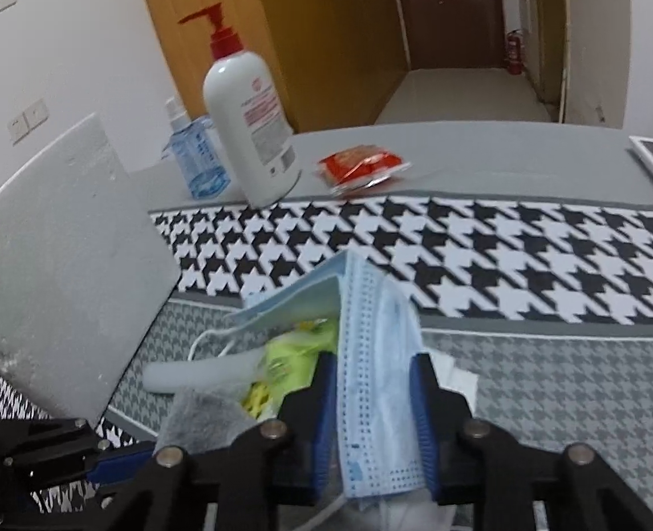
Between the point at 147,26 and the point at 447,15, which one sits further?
the point at 447,15

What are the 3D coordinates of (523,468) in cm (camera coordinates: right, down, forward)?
(4.1, 4.4, 5.7)

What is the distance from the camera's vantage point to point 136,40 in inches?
45.40

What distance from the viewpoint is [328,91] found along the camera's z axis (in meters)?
1.652

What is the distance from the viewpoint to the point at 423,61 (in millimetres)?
3132

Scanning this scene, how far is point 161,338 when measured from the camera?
0.248 metres

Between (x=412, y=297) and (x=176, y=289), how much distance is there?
0.200 m

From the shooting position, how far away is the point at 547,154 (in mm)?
281

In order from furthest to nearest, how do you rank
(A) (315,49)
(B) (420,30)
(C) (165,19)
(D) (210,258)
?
(B) (420,30)
(A) (315,49)
(C) (165,19)
(D) (210,258)

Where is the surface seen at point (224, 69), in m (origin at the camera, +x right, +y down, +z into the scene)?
(-0.091, -0.164, 0.255)

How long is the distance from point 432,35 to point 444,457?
383.9cm

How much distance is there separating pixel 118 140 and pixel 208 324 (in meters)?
1.379

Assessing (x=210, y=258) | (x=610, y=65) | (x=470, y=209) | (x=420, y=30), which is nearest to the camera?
(x=470, y=209)

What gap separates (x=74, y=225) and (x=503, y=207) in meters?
0.314

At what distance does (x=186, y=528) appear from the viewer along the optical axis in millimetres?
56

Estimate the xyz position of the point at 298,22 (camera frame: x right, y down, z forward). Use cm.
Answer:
(-16.5, -109.5, 130.8)

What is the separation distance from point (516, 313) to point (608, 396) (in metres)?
0.073

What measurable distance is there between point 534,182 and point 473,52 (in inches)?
141.26

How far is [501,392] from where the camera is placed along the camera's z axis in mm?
149

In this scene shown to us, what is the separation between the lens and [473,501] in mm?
61

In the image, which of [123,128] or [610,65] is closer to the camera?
[610,65]

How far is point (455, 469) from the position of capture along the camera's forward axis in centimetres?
6.4

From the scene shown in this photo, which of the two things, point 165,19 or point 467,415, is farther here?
point 165,19
